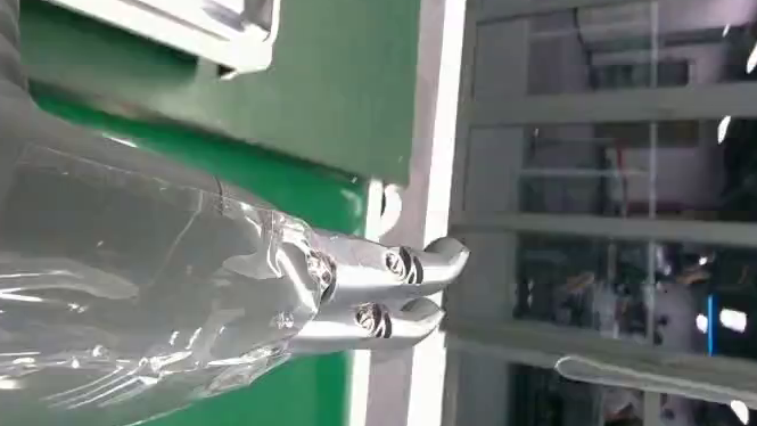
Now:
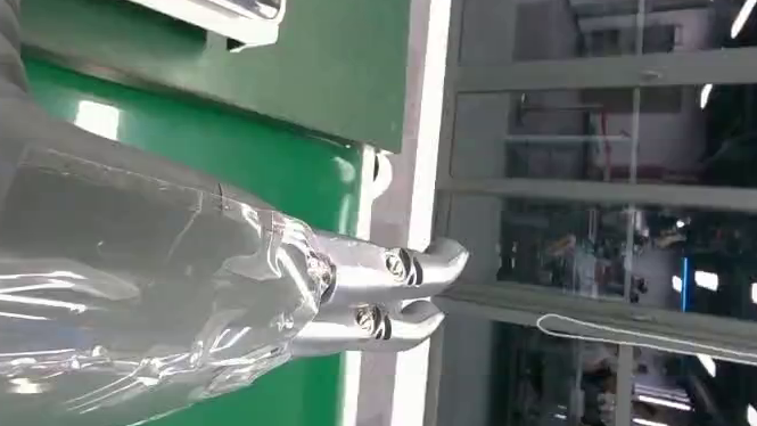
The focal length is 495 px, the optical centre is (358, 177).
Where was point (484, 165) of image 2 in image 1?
[497, 200]
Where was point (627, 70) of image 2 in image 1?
[642, 103]
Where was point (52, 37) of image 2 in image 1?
[34, 62]
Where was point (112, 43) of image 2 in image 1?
[98, 70]
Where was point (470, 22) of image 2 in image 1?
[482, 57]
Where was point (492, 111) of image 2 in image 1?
[505, 144]
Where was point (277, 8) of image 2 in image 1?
[268, 29]
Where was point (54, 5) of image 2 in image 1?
[37, 29]
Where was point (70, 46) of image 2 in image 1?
[53, 71]
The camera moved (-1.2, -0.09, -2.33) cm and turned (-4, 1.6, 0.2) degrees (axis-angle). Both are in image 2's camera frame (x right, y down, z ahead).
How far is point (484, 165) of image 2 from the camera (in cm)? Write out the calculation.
Same point in image 1: (497, 200)
Lens distortion: small
Without the rotation = (497, 200) rotated by (4, -1.6, -0.2) degrees = (482, 165)
Shift in x = 482 - 484 = -2 px, too small to triangulate
Depth ≈ 270.5 cm
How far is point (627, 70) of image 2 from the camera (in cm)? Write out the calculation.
Same point in image 1: (642, 103)
Lens distortion: small
Without the rotation = (642, 103) rotated by (4, -1.6, -0.2) degrees = (627, 68)
Shift in y = 68 - 70 = -2 px, too small to triangulate
Depth ≈ 236.4 cm
